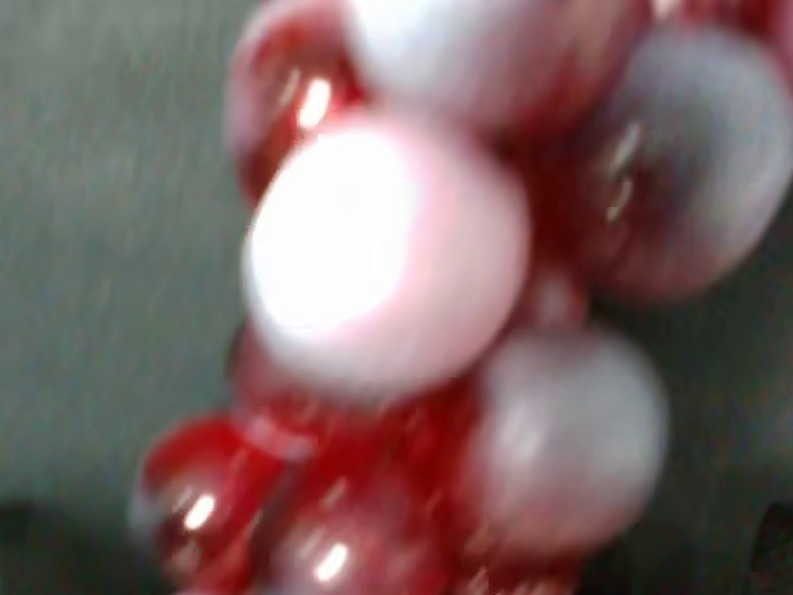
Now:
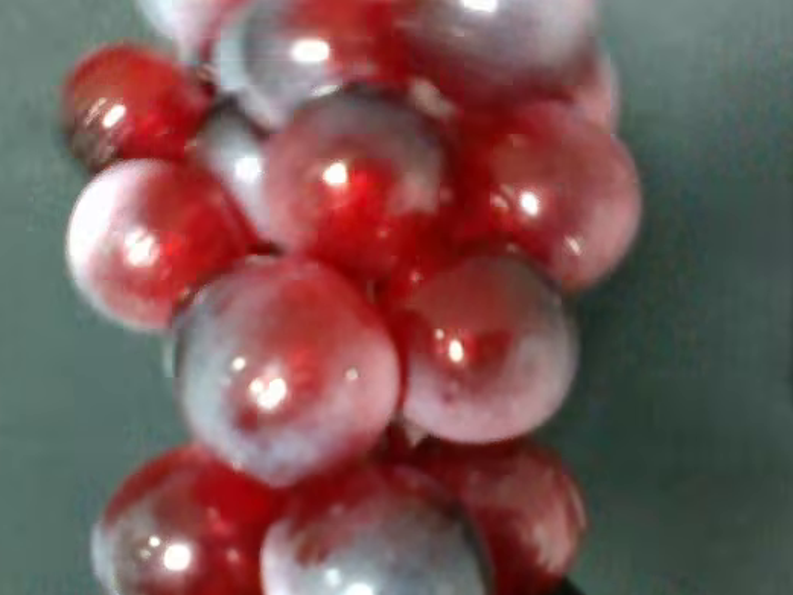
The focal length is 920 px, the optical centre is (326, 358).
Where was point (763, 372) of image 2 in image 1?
out of view
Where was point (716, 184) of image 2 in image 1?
out of view
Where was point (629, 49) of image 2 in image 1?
out of view
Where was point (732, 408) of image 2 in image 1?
out of view
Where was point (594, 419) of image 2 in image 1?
out of view
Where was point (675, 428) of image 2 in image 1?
out of view
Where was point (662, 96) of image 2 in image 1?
out of view
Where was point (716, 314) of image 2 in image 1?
out of view
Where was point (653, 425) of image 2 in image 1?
out of view
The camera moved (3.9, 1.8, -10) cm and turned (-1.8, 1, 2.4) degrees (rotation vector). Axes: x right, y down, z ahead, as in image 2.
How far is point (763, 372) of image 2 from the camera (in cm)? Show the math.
Match in image 1: out of view, so can't triangulate
Depth ≈ 25.5 cm
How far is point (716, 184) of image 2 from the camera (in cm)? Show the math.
Match in image 1: out of view, so can't triangulate
Depth ≈ 23.1 cm
